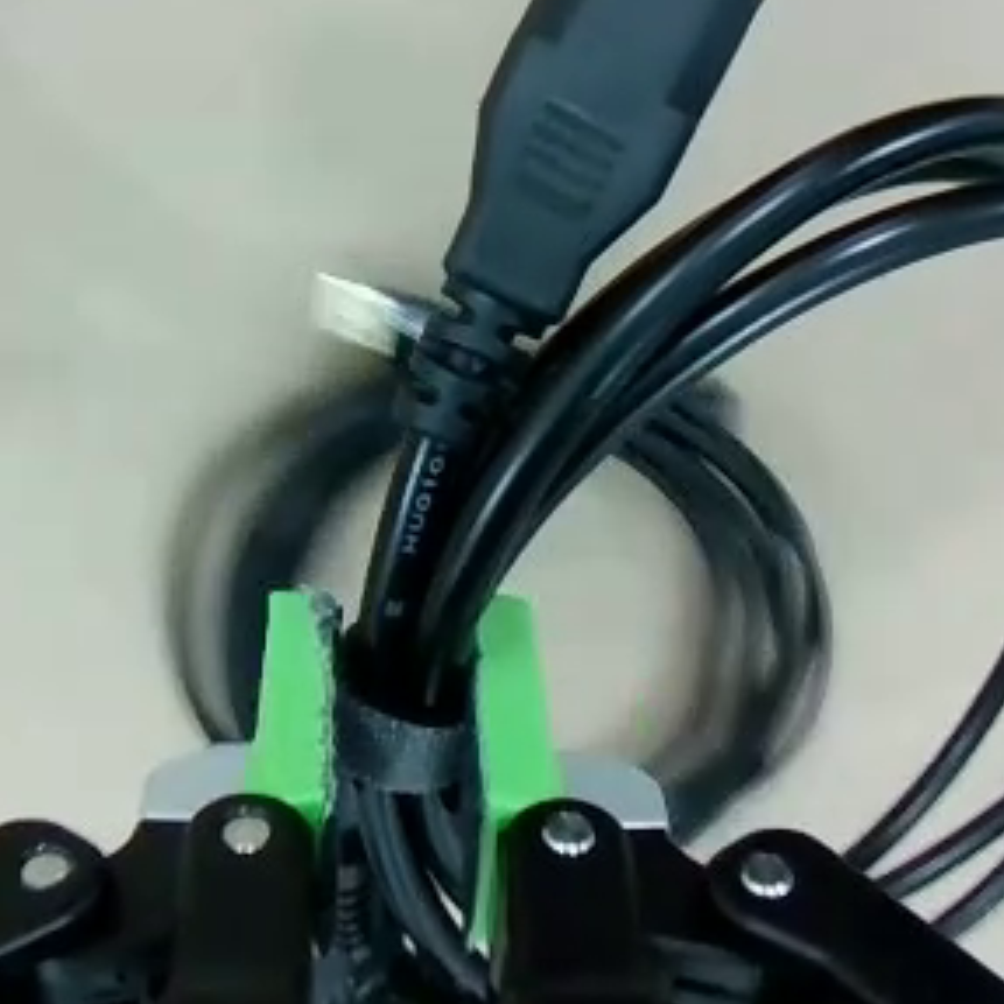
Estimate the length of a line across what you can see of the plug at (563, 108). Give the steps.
Real size ≈ 2.0 cm
Opposite edges: (496, 74), (673, 166)
Apparent size = √((673 - 496)² + (166 - 74)²) = 199 px
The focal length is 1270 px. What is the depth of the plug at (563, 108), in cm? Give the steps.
Distance = focal length × real size / apparent size = 1270 × 2.0 / 199 = 12.8 cm
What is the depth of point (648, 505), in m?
0.303
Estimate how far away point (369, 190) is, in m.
0.280
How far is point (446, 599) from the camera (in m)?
0.131
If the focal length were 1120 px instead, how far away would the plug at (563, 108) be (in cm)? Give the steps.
Distance = focal length × real size / apparent size = 1120 × 2.0 / 199 = 11.3 cm
